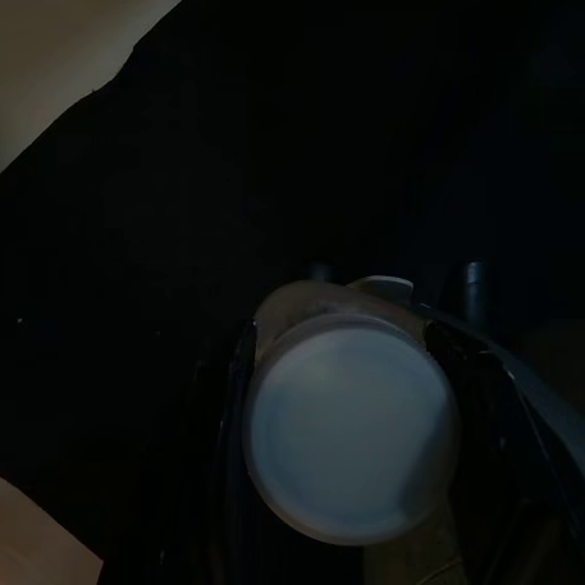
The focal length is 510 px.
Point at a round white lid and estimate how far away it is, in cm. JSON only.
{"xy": [350, 424], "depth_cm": 8.8}
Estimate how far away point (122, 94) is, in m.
0.54
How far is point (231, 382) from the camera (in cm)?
8.9
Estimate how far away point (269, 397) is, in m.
0.09
